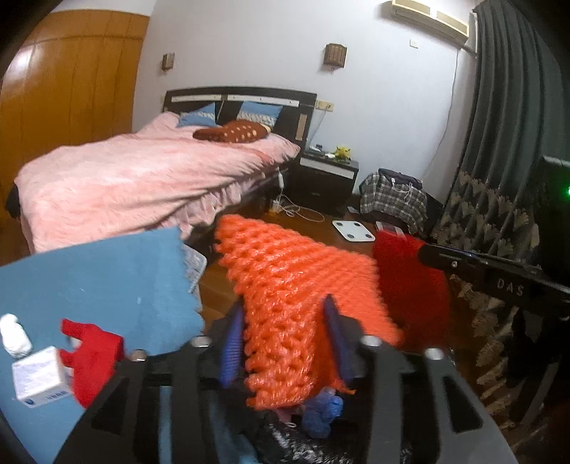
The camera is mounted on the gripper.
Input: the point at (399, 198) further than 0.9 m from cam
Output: yes
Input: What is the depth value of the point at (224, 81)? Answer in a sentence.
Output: It's 1.827 m away.
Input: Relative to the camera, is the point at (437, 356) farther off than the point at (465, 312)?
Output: no
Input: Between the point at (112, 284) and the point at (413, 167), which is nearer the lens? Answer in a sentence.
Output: It's the point at (112, 284).
